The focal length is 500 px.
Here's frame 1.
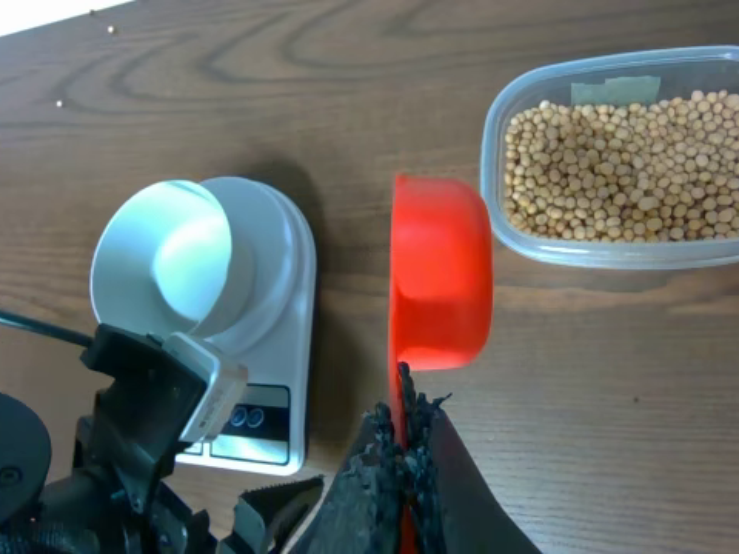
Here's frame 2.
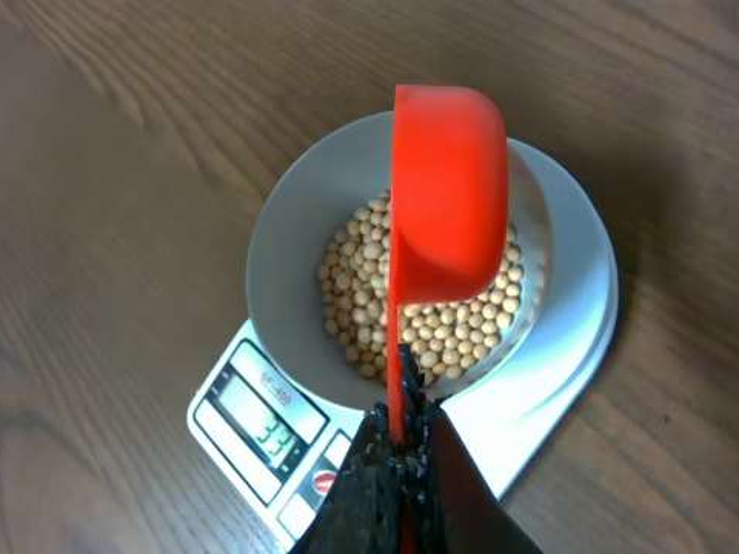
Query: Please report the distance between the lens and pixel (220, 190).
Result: about 33.5 cm
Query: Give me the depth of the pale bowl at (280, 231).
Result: about 21.8 cm
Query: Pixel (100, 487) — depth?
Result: about 30.2 cm
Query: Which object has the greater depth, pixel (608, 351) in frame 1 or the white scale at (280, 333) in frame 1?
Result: the white scale at (280, 333) in frame 1
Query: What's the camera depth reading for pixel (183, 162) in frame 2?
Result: about 35.5 cm
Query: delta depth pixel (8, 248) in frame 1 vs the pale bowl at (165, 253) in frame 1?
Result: about 13.8 cm
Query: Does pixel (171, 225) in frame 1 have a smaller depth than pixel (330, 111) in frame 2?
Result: no
